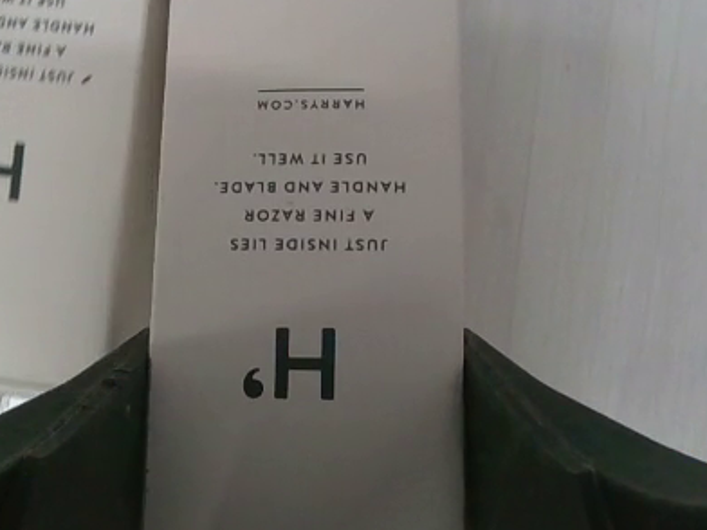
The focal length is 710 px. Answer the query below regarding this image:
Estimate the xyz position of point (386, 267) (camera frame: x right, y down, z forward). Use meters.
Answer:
(0.006, 0.000, 0.127)

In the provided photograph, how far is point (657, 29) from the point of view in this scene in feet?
0.556

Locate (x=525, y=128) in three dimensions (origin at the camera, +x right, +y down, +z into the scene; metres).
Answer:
(0.041, -0.033, 0.172)

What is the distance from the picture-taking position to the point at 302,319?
0.414 feet

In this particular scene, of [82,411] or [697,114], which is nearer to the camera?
[82,411]

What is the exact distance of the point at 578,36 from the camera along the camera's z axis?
0.171 m

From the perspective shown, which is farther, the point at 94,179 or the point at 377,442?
the point at 94,179

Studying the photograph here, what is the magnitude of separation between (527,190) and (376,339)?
67mm

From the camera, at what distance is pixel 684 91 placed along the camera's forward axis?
0.169 metres

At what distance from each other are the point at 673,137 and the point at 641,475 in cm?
11.5

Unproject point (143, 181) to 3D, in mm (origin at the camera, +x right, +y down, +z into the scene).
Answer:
(-43, -17, 144)

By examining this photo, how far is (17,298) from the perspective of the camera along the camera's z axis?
146 mm

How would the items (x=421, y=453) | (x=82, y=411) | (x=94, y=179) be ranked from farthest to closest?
1. (x=94, y=179)
2. (x=421, y=453)
3. (x=82, y=411)

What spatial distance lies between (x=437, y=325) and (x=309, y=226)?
0.095 feet

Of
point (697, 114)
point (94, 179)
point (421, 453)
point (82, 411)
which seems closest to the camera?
point (82, 411)

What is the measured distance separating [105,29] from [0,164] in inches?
1.42

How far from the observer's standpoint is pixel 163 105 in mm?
143

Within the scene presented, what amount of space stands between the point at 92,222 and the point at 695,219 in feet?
0.447

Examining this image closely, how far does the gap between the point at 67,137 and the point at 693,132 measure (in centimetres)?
14.1

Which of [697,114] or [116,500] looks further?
[697,114]

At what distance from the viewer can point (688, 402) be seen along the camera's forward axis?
0.170 m

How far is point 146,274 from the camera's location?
0.144 meters

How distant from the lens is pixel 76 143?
144 mm
